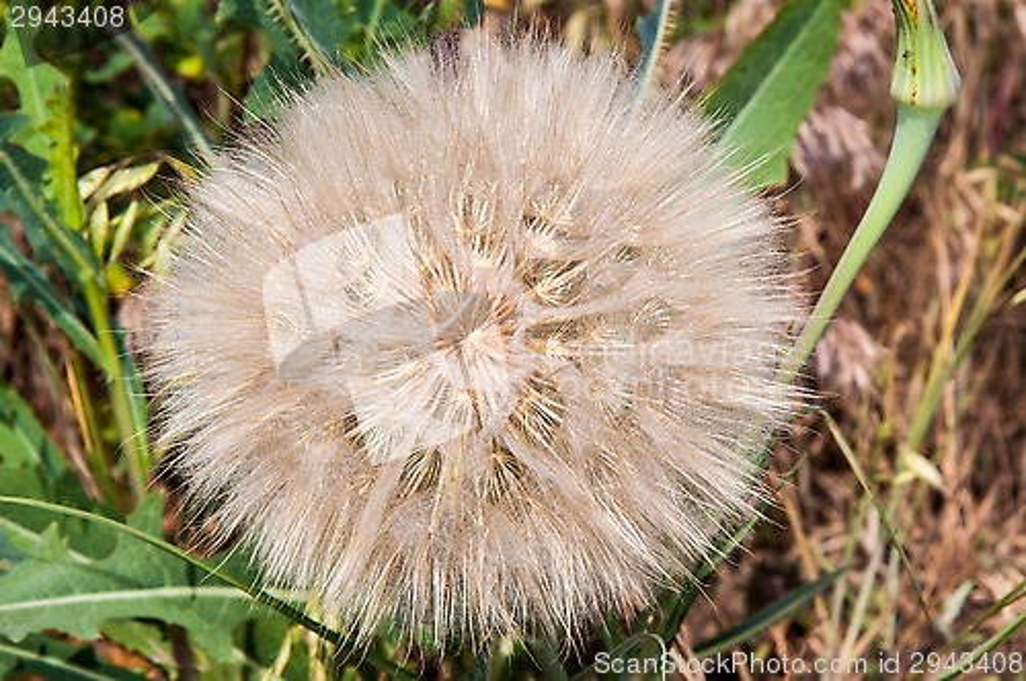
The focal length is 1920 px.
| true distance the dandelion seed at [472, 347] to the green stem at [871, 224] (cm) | 5.9 |
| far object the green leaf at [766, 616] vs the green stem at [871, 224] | green leaf |
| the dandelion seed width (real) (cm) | 8.6 |
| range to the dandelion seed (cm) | 25.4 |
